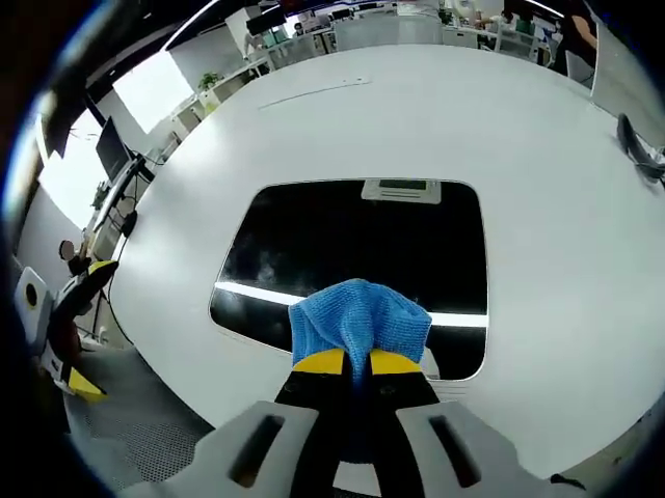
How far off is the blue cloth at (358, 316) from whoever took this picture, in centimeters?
Approximately 10 cm.
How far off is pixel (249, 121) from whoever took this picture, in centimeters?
Approximately 40 cm.
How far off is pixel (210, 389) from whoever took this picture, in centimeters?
Approximately 14 cm.
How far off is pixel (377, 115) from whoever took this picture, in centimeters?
Approximately 26 cm.
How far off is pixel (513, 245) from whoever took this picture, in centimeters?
Approximately 13 cm.
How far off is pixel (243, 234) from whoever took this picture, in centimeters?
Approximately 21 cm.
